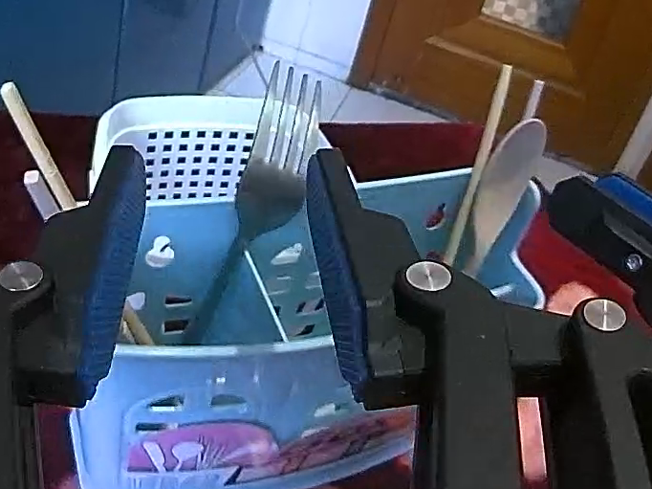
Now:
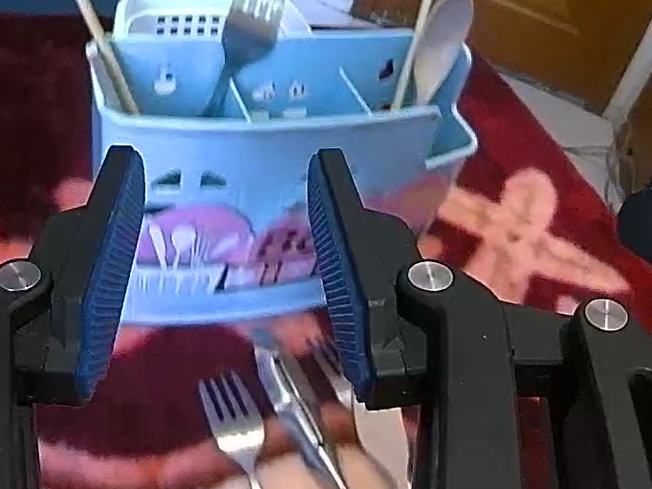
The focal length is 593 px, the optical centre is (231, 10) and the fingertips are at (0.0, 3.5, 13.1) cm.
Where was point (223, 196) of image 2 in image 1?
[238, 412]
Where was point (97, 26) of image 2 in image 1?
[57, 183]
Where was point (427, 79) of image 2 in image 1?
[487, 225]
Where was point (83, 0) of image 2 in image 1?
[42, 154]
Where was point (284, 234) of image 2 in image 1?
[310, 441]
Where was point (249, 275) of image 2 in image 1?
[266, 469]
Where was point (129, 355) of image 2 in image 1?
out of view
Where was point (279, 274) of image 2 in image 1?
[303, 463]
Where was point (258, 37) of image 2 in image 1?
[281, 197]
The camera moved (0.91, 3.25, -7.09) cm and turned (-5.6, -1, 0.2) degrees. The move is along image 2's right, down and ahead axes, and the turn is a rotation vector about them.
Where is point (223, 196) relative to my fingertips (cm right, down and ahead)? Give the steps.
In image 1: (238, 412)
Lens distortion: too large to triangulate
Depth ≈ 23.7 cm
Right of the camera ≈ -0.3 cm
Down from the camera ≈ 7.7 cm
From the fingertips = (right, down, depth) - fingertips = (-0.3, 7.7, 23.7) - (0.0, 3.5, 13.1) = (-0.3, 4.2, 10.6) cm
Would the fingertips close on that exact spot? no
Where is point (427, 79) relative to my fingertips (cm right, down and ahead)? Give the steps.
In image 1: (487, 225)
Lens distortion: too large to triangulate
Depth ≈ 29.9 cm
Right of the camera ≈ 10.4 cm
Down from the camera ≈ 3.6 cm
From the fingertips = (right, down, depth) - fingertips = (10.4, 3.6, 29.9) - (0.0, 3.5, 13.1) = (10.4, 0.1, 16.8) cm
Would the fingertips close on that exact spot? no
